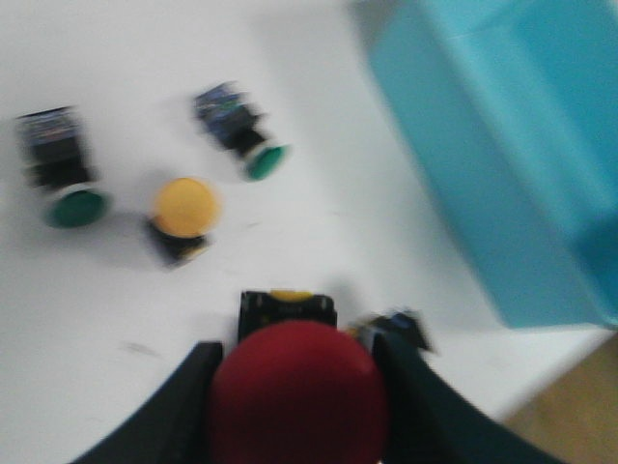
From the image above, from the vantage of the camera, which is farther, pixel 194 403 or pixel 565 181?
pixel 565 181

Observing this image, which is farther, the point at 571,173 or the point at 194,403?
the point at 571,173

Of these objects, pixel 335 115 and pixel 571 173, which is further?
pixel 571 173

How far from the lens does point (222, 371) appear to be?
0.303 ft

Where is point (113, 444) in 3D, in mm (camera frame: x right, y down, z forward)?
(-27, 32, 66)

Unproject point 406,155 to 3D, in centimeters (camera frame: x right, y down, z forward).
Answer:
(9.2, -5.3, 45.1)

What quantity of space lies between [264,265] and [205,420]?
28.0cm

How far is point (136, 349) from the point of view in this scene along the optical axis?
0.315 meters

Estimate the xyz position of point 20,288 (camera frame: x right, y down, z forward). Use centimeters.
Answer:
(-18.4, 5.0, 30.4)

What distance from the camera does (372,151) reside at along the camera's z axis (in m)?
0.439

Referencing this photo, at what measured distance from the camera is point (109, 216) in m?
0.339

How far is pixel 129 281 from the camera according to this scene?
0.328 meters

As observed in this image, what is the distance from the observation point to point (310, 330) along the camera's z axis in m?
0.098

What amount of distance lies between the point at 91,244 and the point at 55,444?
12.4cm

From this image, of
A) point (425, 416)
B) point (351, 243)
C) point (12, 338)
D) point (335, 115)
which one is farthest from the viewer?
point (335, 115)

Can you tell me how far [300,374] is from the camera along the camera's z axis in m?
0.089

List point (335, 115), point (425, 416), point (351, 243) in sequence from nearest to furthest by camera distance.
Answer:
point (425, 416), point (351, 243), point (335, 115)

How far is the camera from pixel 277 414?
0.086 metres

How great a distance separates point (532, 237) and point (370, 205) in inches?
5.16

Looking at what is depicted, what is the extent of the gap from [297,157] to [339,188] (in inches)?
1.78

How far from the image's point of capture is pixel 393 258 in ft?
1.342

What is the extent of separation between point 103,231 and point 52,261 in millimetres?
37

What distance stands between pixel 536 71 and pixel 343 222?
32.1 cm
